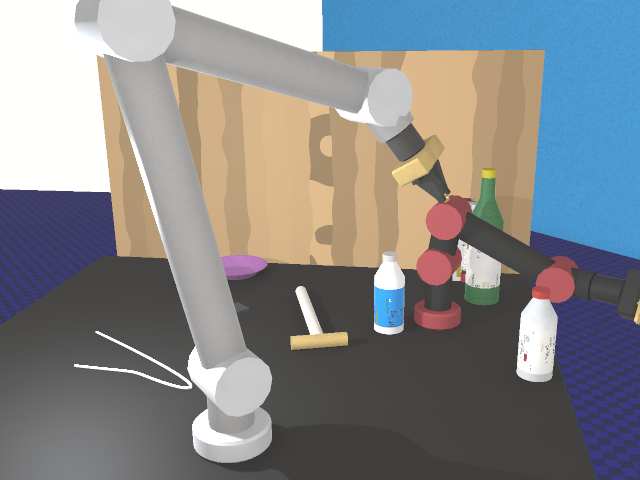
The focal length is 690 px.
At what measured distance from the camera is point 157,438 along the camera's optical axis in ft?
3.490

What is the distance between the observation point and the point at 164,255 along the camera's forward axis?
6.601 ft

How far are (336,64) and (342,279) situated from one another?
30.76 inches

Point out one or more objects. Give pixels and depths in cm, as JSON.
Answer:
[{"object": "bottle", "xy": [389, 296], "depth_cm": 138.7}]

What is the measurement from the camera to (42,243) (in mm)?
4862

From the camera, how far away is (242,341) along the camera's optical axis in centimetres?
99.1

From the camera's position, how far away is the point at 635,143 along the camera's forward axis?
424.5cm

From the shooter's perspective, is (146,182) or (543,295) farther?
(543,295)

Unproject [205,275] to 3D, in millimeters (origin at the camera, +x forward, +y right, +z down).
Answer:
(921, -152, 47)

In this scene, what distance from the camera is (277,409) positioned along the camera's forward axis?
114.0 centimetres

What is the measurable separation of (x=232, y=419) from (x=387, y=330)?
0.489 m

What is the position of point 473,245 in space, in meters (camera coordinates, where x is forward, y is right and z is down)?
(1.386, 0.306, 0.011)

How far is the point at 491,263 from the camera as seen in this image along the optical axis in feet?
4.998

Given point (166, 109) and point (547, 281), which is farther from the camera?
point (547, 281)

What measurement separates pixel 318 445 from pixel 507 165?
1007 mm

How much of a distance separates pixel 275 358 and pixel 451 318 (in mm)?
374

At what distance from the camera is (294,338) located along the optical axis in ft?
4.398

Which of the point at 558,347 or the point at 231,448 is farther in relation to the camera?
the point at 558,347
